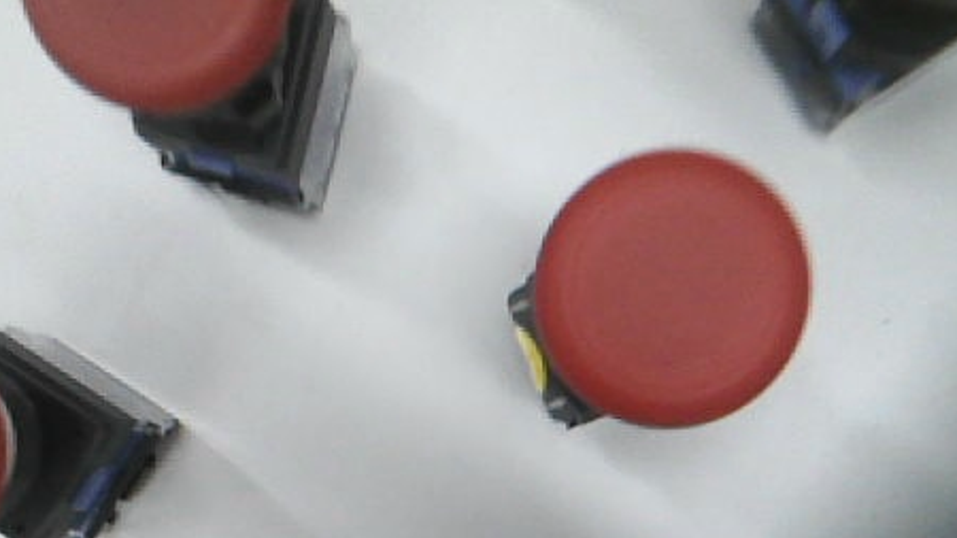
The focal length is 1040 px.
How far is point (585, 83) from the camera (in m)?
0.22
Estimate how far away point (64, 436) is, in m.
0.19
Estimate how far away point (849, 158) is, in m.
0.22
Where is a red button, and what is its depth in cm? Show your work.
Pixel: (673, 262)
Opposite edges: (536, 288), (809, 288)
Size in pixels = 809 − 536 = 273 px
Actual size ≈ 3.8 cm
Distance = focal length × actual size / size in pixels = 1040 × 3.8 / 273 = 14.5 cm
